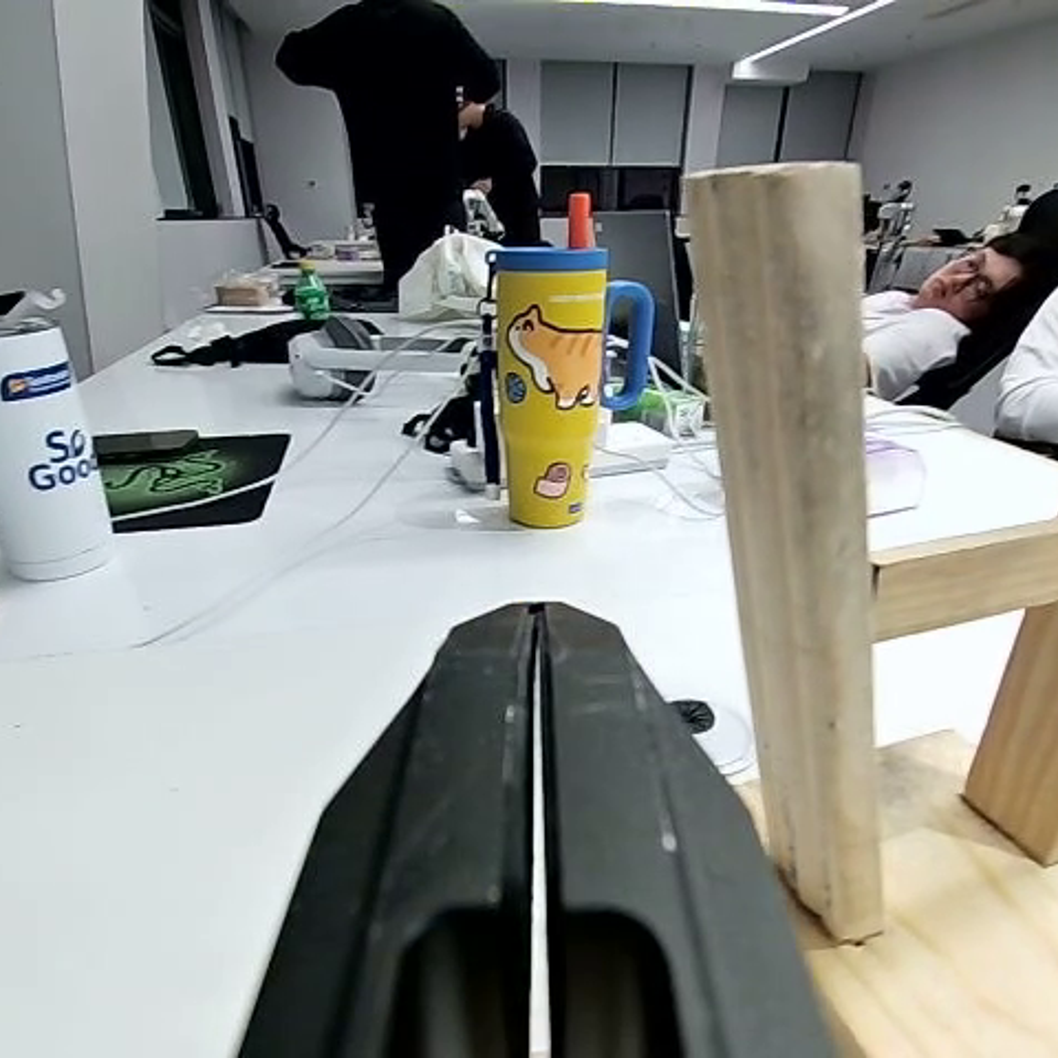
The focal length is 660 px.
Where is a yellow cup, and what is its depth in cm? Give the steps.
Position in the image: (554, 292)
Endpoints: (575, 250), (575, 521)
Apparent size = 521 - 250 = 271 px
Physical size ~ 20.7 cm
Distance = focal length * physical size / apparent size = 660 * 20.7 / 271 = 50.4 cm
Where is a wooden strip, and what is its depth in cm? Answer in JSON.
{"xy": [774, 247], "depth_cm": 13.3}
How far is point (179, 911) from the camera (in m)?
0.247
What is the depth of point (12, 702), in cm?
35.6
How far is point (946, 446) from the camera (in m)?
0.746
